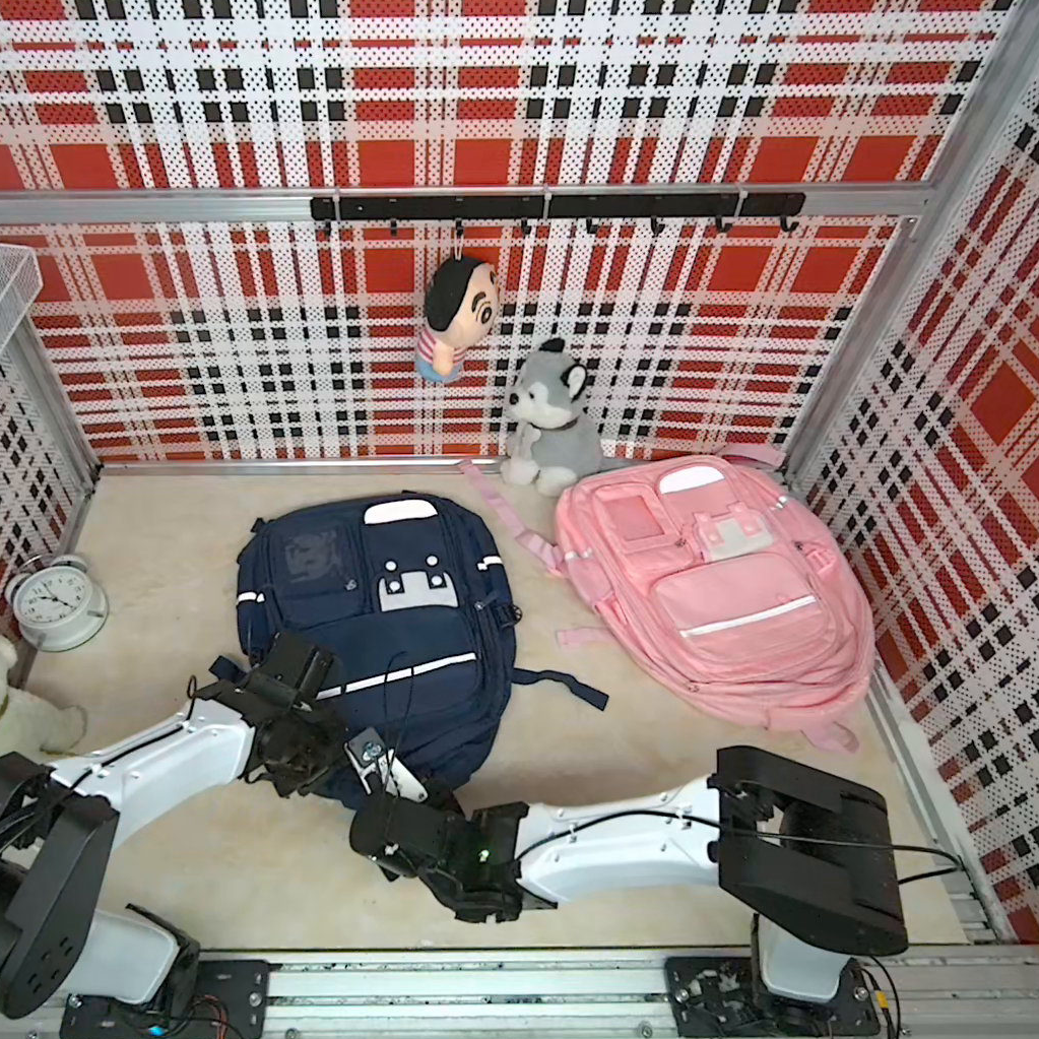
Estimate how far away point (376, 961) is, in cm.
78.5
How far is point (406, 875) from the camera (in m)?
0.634
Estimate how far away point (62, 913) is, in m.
0.435
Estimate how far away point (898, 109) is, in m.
0.853
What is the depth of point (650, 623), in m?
0.985
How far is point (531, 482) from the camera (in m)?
1.197
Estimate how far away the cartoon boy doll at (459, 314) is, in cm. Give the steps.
Edges: (452, 371), (466, 257)
Actual size ≈ 14.8 cm
Apparent size = √((466 - 452)² + (371 - 257)²) = 115 px
Focal length ≈ 740 px
Depth = focal length × actual size / apparent size = 740 × 14.8 / 115 = 95.2 cm
